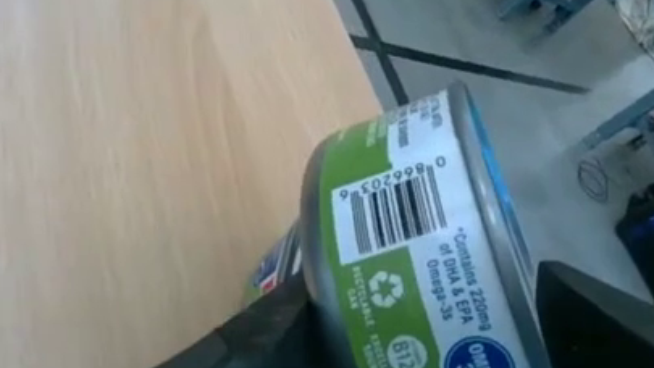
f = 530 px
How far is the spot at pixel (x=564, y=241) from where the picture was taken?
2.00 metres

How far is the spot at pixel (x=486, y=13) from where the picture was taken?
2.78 metres

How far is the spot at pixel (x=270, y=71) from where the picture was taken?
0.22 metres

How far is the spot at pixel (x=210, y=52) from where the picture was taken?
0.21 metres

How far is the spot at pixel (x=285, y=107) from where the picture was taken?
0.22 metres

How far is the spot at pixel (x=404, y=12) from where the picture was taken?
2.32 metres

